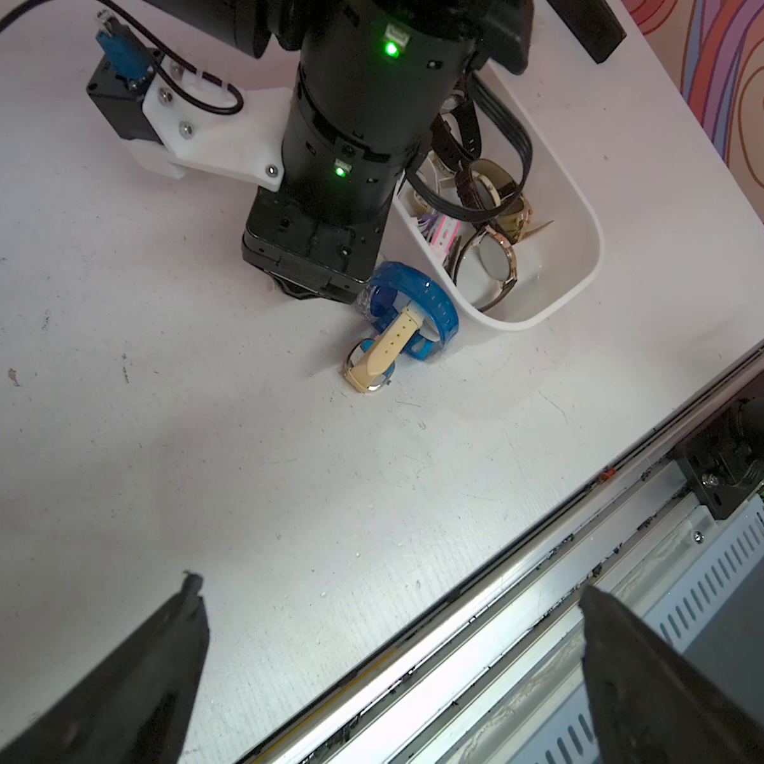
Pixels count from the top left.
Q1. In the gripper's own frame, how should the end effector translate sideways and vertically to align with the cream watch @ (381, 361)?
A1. 0.4 cm to the left, 2.4 cm down

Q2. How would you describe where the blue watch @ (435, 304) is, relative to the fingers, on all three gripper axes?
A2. 3.2 cm to the right, 0.1 cm up, 20.9 cm forward

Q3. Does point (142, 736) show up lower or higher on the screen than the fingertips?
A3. lower

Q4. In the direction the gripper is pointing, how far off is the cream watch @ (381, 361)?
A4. 17.8 cm

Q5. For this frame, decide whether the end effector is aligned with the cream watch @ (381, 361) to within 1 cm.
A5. no

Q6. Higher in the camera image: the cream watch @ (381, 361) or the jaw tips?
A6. the cream watch @ (381, 361)

